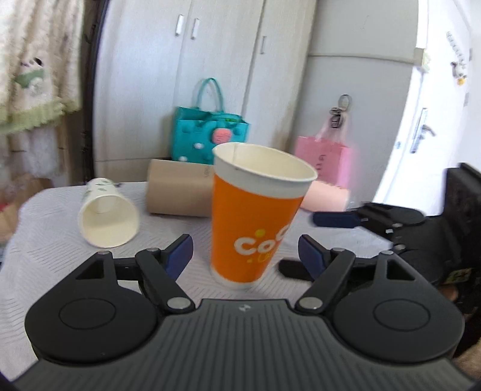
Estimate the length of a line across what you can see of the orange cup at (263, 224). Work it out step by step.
Physical span ~ 12.5 cm
Endpoints: (263, 272), (265, 147)
Apparent span = sqrt((265 - 263)**2 + (272 - 147)**2) = 125 px
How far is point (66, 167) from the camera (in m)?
0.817
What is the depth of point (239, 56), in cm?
91.0
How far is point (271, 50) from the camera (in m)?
0.968
